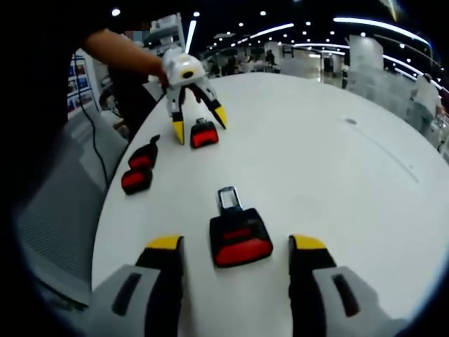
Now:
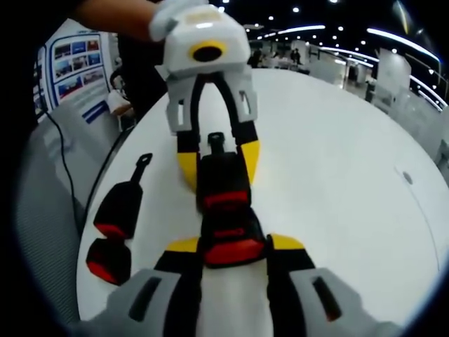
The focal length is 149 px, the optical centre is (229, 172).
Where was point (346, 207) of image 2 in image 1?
[280, 134]
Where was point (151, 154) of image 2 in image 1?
[159, 135]
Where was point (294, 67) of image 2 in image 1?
[269, 68]
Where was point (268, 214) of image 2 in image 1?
[228, 141]
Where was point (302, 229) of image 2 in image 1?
[248, 144]
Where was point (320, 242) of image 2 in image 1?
[260, 147]
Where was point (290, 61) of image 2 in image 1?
[264, 63]
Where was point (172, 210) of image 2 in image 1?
[177, 151]
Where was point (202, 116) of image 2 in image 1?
[189, 113]
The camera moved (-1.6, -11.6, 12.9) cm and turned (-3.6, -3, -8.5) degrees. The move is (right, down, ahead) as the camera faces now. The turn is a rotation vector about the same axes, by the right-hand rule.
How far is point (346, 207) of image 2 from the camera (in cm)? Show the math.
Same point in image 1: (280, 134)
Lens distortion: too large to triangulate
Depth by eye ~ 13.3 cm
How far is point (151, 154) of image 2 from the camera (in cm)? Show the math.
Same point in image 1: (159, 135)
Lens distortion: too large to triangulate
Depth by eye ~ 23.0 cm
